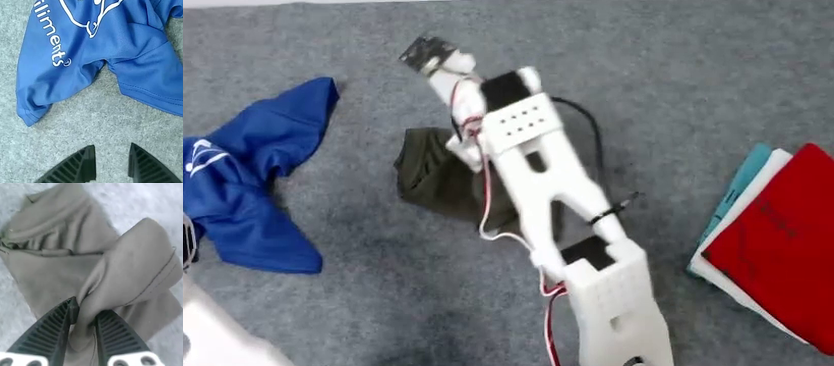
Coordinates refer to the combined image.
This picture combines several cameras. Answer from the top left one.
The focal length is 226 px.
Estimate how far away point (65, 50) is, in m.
0.28
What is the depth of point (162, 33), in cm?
24.2
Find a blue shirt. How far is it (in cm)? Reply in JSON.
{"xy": [114, 51], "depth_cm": 23.7}
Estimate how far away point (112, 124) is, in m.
0.29
